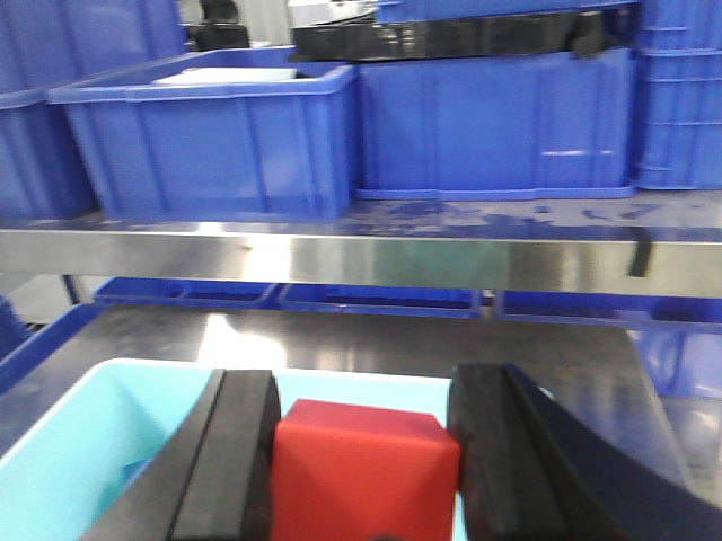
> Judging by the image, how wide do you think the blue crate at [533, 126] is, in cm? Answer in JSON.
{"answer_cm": 17.2}
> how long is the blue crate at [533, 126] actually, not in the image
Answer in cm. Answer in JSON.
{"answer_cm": 32.4}
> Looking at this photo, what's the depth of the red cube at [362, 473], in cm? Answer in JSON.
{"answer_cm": 10.3}
